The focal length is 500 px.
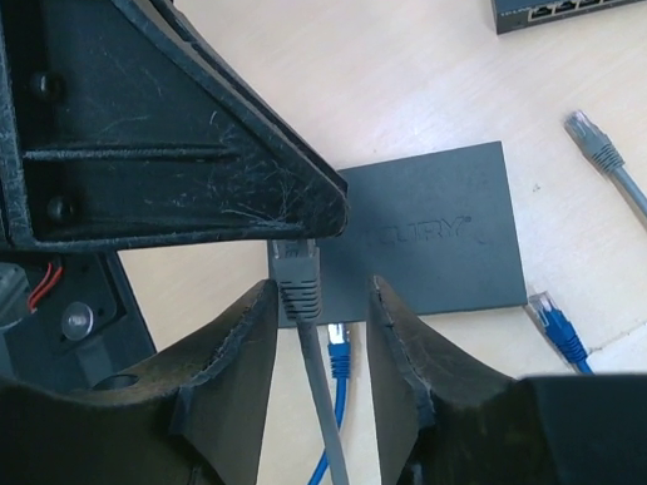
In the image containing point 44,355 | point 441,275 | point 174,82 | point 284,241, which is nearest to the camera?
point 174,82

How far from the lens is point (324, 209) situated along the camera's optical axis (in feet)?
0.449

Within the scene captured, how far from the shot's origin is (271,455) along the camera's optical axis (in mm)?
334

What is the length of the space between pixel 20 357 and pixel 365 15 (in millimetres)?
391

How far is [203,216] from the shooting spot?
133mm

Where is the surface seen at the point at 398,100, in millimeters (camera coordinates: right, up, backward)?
(53, 100, -346)

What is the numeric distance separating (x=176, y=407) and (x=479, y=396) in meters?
0.039

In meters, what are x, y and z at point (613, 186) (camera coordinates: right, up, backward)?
(0.176, 0.034, -0.291)

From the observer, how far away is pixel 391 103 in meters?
0.347

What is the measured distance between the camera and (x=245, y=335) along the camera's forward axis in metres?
0.100

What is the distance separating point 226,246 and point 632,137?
0.280 m

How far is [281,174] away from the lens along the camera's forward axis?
0.132 meters

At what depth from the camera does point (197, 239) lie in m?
0.130

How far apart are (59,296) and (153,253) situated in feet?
0.297

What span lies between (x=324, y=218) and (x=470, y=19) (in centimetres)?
27.1

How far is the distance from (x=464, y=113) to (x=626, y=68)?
102mm

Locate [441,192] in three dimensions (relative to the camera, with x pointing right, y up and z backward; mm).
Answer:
(73, 31, -301)

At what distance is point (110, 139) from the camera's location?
4.85 inches

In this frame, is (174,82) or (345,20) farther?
(345,20)

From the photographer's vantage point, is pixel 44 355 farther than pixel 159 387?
Yes

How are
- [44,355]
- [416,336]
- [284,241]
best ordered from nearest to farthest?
[416,336], [284,241], [44,355]

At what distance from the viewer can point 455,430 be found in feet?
0.157

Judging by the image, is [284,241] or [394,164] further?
[394,164]
